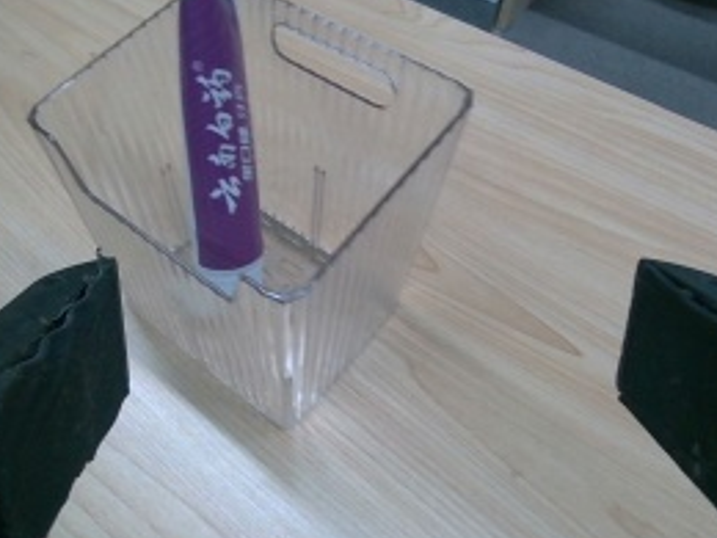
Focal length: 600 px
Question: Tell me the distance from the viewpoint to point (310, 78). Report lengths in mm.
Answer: 216

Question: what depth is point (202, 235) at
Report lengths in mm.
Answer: 228

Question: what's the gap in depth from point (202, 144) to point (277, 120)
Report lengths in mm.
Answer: 37

